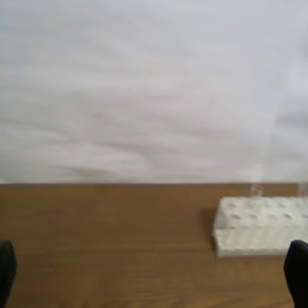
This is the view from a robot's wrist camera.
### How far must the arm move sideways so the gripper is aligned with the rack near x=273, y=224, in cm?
right by 18.0

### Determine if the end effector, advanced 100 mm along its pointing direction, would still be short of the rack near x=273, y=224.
Yes

